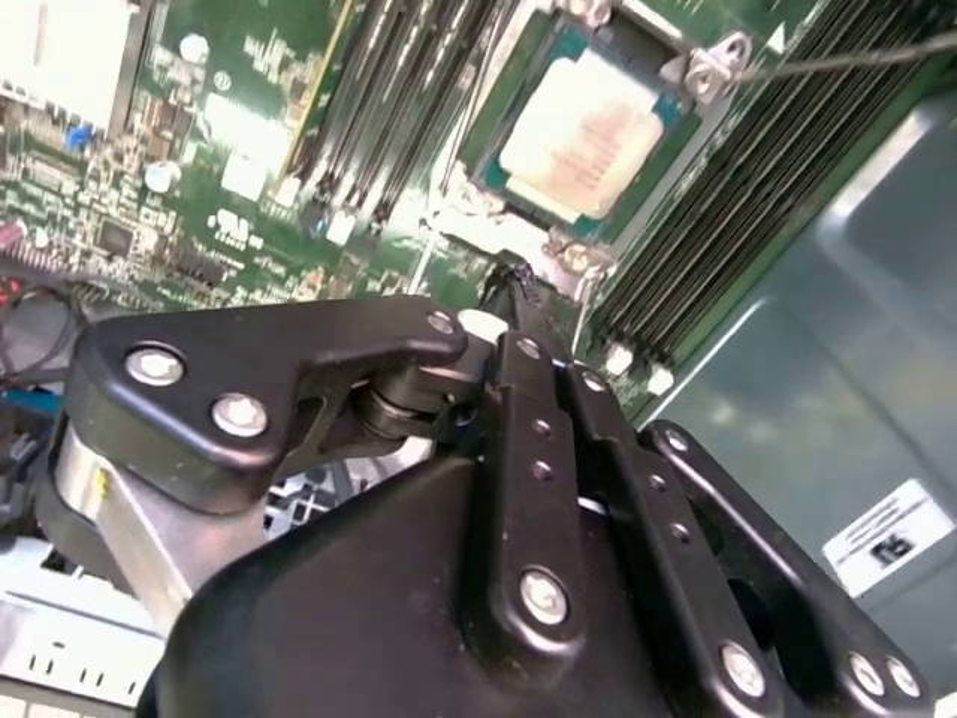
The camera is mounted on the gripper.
Is the breadth of the cpu seen at (580, 144) smaller than 91 millimetres? True or false?
True.
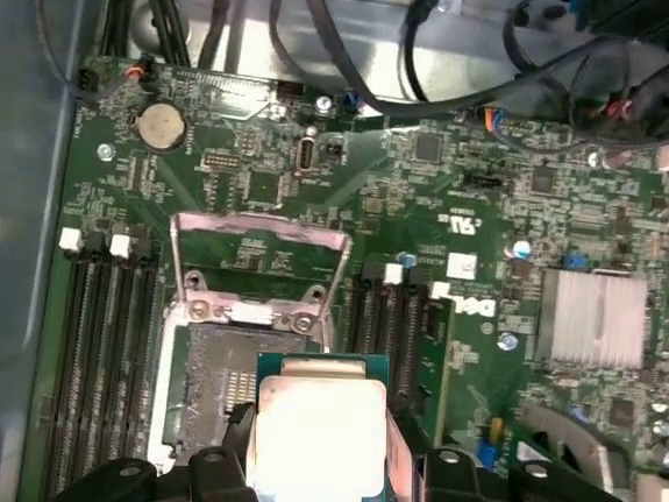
Is the breadth of the finned silver heatsink seen at (590, 316) smaller than 69 millimetres? True or false?
True.
